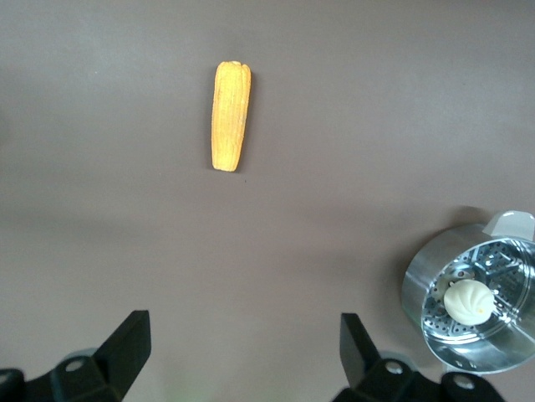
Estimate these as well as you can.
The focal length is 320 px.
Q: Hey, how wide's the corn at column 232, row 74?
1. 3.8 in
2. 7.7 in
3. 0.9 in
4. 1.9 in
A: 4. 1.9 in
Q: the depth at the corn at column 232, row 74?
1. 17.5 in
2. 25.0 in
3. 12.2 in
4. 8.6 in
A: 1. 17.5 in
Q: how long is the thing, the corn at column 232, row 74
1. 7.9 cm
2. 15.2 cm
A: 2. 15.2 cm
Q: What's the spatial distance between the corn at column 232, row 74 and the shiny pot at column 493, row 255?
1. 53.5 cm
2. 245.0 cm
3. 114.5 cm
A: 1. 53.5 cm
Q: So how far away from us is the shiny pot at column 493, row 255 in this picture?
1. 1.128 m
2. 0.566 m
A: 2. 0.566 m
